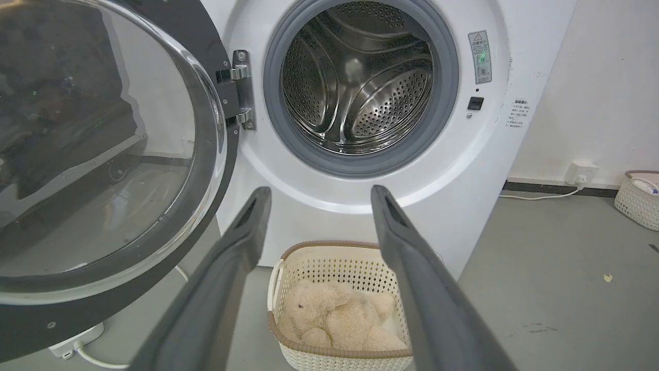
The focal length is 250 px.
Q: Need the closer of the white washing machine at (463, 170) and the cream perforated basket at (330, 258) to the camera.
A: The white washing machine
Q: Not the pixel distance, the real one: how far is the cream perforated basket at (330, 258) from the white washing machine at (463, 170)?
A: 34.9 centimeters
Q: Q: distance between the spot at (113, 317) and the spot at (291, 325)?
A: 45.2 centimeters
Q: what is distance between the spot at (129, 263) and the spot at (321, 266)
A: 40.6 centimeters
